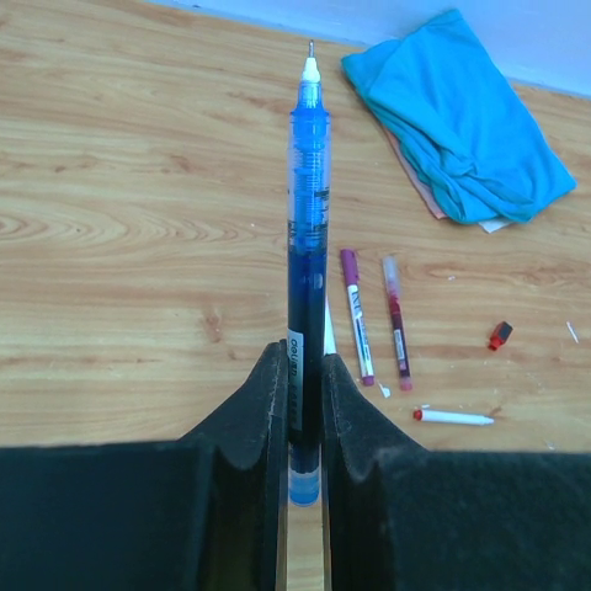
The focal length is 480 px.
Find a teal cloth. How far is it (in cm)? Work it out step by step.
Position in the image: (462, 116)
Opposite edges: (399, 39), (520, 222)
Span in pixels = sqrt((520 - 399)^2 + (222 - 39)^2) = 219 px
Real span ≈ 28.0 cm
Depth = focal length * real span / span in pixels = 480 * 28.0 / 219 = 61.4 cm
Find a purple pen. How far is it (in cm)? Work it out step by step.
Position in the image: (356, 318)
Opposite edges: (347, 249), (368, 386)
Span in pixels = sqrt((368 - 347)^2 + (386 - 249)^2) = 139 px
Real span ≈ 14.0 cm
Depth = focal length * real span / span in pixels = 480 * 14.0 / 139 = 48.3 cm
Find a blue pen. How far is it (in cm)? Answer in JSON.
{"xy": [304, 245], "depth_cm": 11.2}
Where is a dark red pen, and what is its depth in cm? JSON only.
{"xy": [397, 323], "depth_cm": 47.4}
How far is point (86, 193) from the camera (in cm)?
44.7
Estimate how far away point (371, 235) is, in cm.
52.1
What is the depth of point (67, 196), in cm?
44.0
